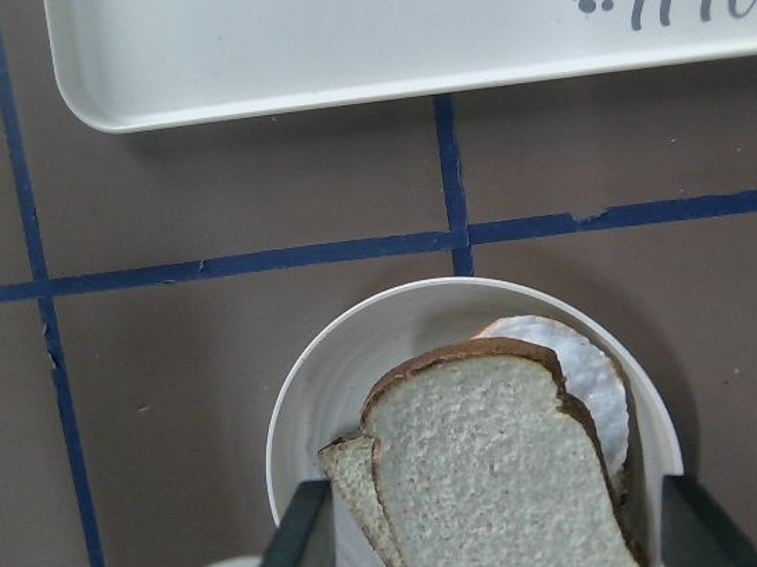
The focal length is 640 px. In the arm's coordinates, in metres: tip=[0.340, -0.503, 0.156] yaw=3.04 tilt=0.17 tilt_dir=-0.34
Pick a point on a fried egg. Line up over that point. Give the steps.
Fried egg: at (584, 365)
Going straight down, the gripper lands at: (521, 398)
Error right in the image ~ 0.025 m
Error up in the image ~ 0.008 m
Image right, in the arm's axes = (cos(yaw), sin(yaw)) = (cos(3.04), sin(3.04)) = (-0.995, 0.101)
Image up, in the arm's axes = (-sin(yaw), cos(yaw)) = (-0.101, -0.995)
Move = error right * image right + error up * image up = 0.025 * (-0.995, 0.101) + 0.008 * (-0.101, -0.995) = (-0.026, -0.005) m
Goal = tip + move = (0.340, -0.503) + (-0.026, -0.005) = (0.314, -0.508) m
Distance to move = sqrt((-0.026)**2 + (-0.005)**2) = 0.026 m
Already lined up (within 0.02 m)? 0.026 >= 0.02, so no
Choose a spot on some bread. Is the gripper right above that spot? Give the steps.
Bread: at (494, 484)
Going straight down, the gripper lands at: (521, 398)
Error right in the image ~ -0.012 m
Error up in the image ~ -0.039 m
Image right, in the arm's axes = (cos(yaw), sin(yaw)) = (cos(3.04), sin(3.04)) = (-0.995, 0.101)
Image up, in the arm's axes = (-sin(yaw), cos(yaw)) = (-0.101, -0.995)
Move = error right * image right + error up * image up = -0.012 * (-0.995, 0.101) + (-0.039) * (-0.101, -0.995) = (0.016, 0.038) m
Goal = tip + move = (0.340, -0.503) + (0.016, 0.038) = (0.356, -0.465) m
Distance to move = sqrt(0.016**2 + 0.038**2) = 0.041 m
Lined up (within 0.02 m)? 0.041 >= 0.02, so no
